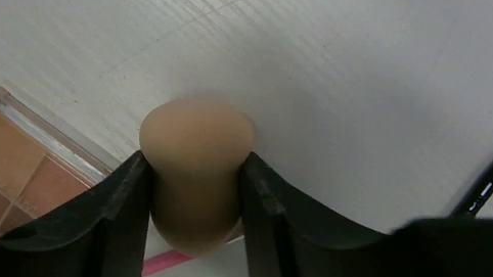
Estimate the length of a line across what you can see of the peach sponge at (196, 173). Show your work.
True size ≈ 5.3 cm
Edges: (196, 99), (196, 255)
Size in the image = 255 − 99 = 156 px
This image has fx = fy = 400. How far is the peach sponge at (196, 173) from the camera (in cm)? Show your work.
Distance = focal length × true size ÷ size in the image = 400 × 5.3 ÷ 156 = 13.6 cm
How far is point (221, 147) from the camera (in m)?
0.125
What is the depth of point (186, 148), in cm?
12.4
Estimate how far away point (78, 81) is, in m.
0.159
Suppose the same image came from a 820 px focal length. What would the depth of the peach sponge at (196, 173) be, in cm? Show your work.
Distance = focal length × true size ÷ size in the image = 820 × 5.3 ÷ 156 = 27.9 cm
